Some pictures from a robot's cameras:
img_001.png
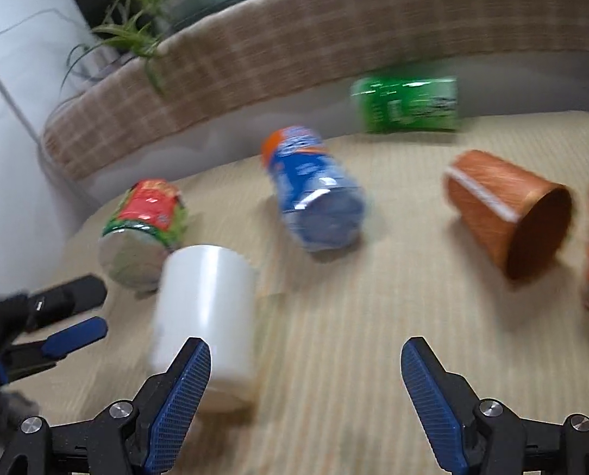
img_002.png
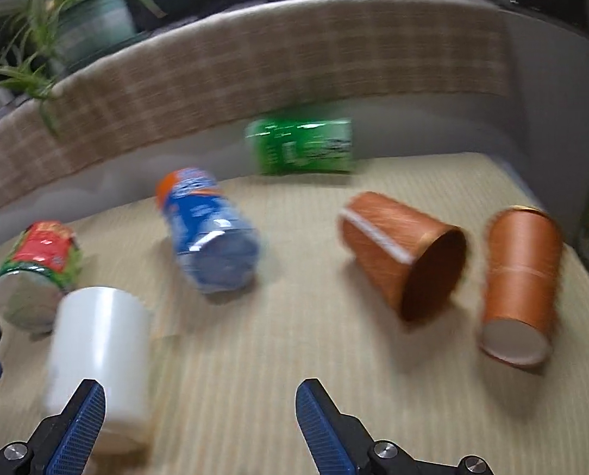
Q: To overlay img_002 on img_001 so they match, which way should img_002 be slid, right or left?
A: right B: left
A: A
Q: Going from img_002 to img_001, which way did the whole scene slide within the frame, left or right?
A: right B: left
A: A
